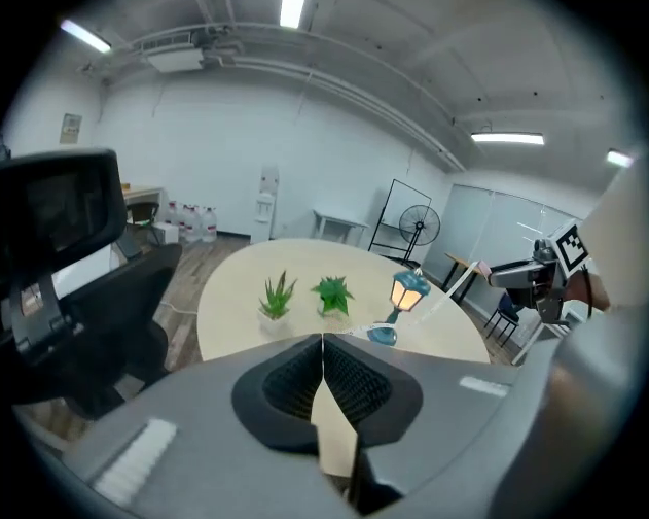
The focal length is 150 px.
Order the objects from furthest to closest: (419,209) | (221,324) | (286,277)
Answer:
(419,209) → (286,277) → (221,324)

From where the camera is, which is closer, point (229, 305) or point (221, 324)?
point (221, 324)

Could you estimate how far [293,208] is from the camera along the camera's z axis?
261.5 cm

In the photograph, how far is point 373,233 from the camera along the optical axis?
10.747 feet

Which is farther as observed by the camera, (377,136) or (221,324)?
(377,136)

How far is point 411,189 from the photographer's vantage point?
277.6 centimetres

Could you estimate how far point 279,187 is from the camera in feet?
7.857

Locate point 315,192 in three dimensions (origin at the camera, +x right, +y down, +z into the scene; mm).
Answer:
(-163, -1191, 2594)

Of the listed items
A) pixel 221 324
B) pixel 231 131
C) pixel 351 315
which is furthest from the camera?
pixel 231 131

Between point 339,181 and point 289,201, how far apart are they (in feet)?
3.217

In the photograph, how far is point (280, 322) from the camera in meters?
0.283

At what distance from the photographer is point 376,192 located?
9.552ft

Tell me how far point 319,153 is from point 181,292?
2.721m

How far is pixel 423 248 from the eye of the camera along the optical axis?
3833 millimetres

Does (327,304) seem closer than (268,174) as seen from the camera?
Yes

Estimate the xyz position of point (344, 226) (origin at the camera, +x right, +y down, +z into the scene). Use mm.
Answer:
(391, -669, 3034)

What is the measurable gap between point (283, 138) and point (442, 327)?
291.5 centimetres

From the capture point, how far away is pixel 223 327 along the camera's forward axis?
0.250 m

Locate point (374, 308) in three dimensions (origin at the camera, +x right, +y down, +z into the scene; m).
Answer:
(0.148, 0.144, 0.433)

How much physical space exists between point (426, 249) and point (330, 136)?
145.07 inches

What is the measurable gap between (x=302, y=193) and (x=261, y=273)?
241.5 cm

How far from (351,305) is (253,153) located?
2.704 m

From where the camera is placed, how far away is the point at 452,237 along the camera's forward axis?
319.5 cm
